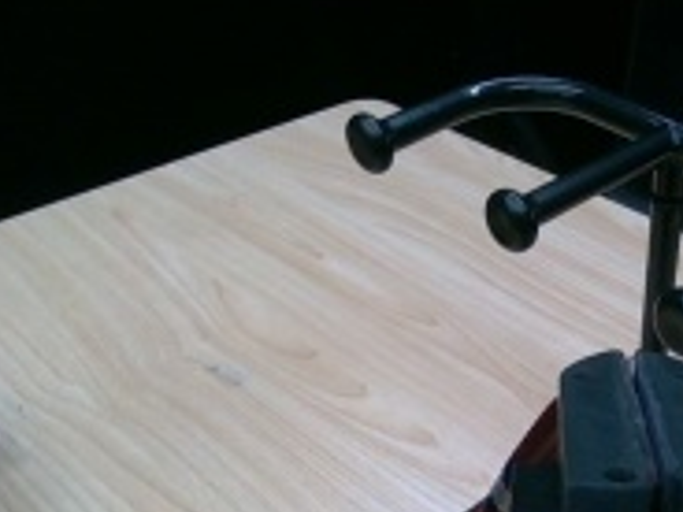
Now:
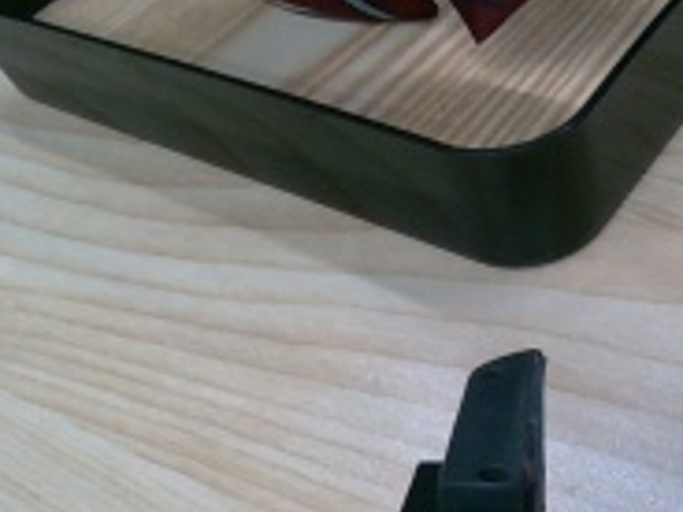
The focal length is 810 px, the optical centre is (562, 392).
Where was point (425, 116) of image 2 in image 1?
out of view
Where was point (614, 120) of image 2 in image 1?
out of view
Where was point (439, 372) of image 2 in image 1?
out of view
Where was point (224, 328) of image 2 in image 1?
out of view
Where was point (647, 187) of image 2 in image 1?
out of view
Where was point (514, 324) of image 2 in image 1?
out of view
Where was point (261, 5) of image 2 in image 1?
out of view
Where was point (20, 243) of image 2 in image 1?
out of view
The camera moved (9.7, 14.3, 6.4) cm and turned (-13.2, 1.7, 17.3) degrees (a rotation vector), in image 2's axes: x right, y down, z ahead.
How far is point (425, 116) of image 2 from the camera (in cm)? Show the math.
Same point in image 1: out of view, so can't triangulate
Depth ≈ 18.4 cm
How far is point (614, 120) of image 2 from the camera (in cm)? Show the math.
Same point in image 1: out of view, so can't triangulate
Depth ≈ 15.2 cm
